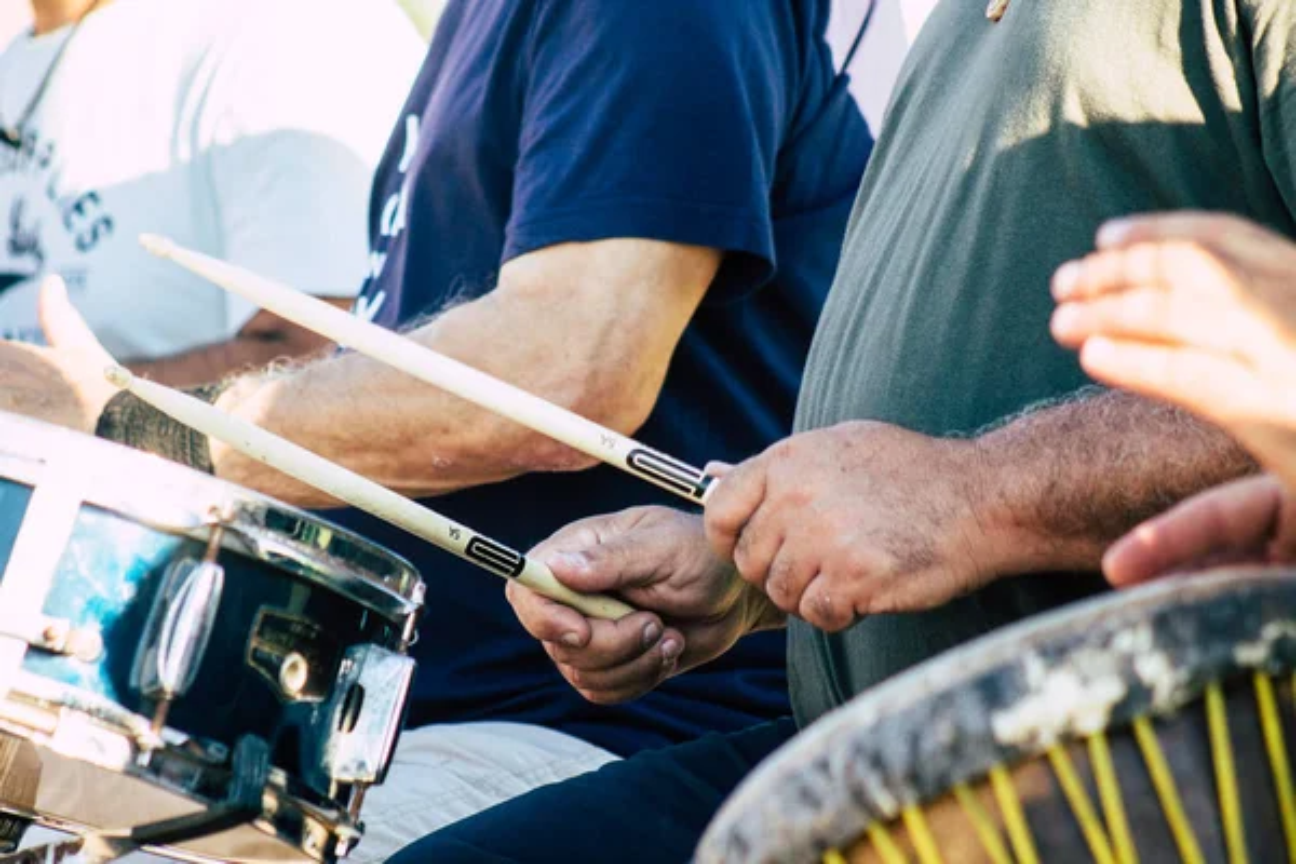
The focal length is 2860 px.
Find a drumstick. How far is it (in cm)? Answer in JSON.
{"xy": [443, 372], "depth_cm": 124.9}
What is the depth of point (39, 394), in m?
1.548
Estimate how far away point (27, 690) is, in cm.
112.0
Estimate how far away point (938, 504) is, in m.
1.120
